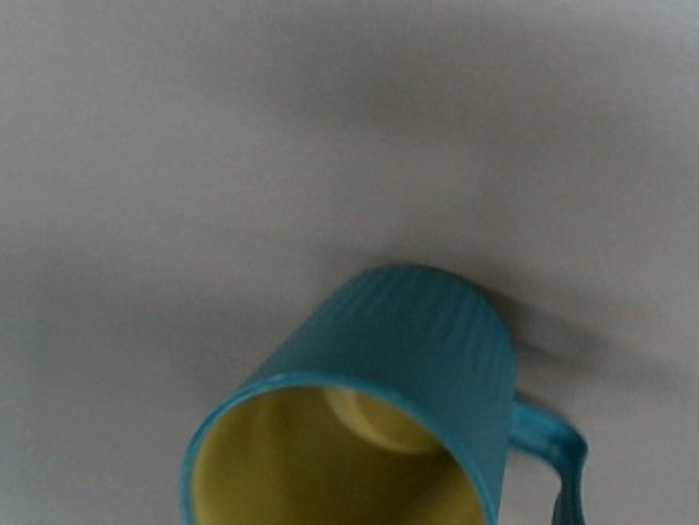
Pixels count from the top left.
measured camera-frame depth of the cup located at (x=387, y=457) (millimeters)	291
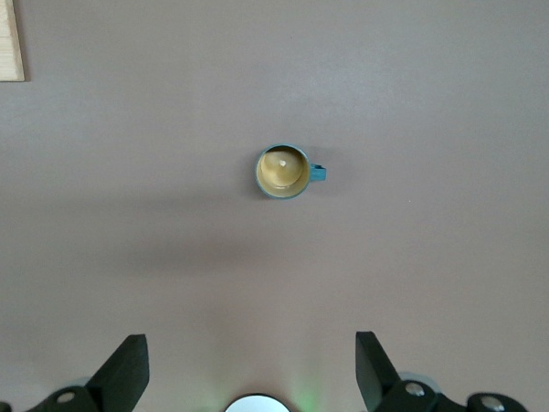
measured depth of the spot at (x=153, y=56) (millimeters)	575
